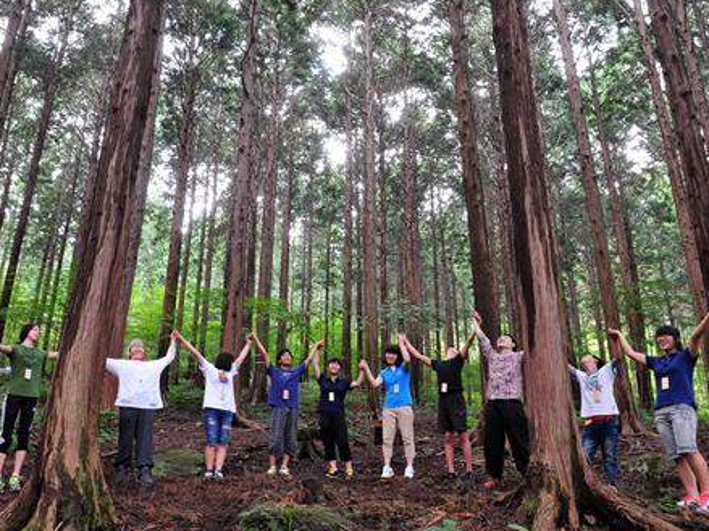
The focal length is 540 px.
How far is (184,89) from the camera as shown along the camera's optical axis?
17.1 metres

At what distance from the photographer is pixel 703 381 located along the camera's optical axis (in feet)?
129

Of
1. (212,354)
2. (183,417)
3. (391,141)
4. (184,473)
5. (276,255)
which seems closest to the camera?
(184,473)

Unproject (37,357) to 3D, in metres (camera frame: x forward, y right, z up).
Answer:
(6.05, -3.75, -1.09)

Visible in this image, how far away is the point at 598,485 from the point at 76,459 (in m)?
4.33

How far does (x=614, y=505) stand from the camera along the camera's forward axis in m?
4.79

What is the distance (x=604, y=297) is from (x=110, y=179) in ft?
42.6

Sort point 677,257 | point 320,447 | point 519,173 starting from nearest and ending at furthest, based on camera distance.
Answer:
1. point 519,173
2. point 320,447
3. point 677,257

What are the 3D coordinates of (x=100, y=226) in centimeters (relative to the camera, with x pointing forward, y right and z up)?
(434, -214, 33)

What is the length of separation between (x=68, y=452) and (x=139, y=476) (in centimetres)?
294

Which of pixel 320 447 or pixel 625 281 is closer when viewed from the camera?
pixel 320 447

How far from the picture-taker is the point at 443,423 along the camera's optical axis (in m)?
7.81

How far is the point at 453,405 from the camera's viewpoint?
769cm

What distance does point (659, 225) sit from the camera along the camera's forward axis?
26.9 meters

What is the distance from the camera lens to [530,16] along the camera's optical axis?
1936 cm

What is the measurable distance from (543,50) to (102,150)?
20176 millimetres

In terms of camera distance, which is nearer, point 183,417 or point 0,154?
point 183,417

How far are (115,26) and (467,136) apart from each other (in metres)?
14.4

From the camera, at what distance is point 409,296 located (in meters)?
20.7

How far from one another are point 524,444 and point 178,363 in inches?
729

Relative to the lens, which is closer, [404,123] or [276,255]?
[404,123]

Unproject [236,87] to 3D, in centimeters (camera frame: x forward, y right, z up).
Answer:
(1908, -429, 643)

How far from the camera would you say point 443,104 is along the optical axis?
72.1ft
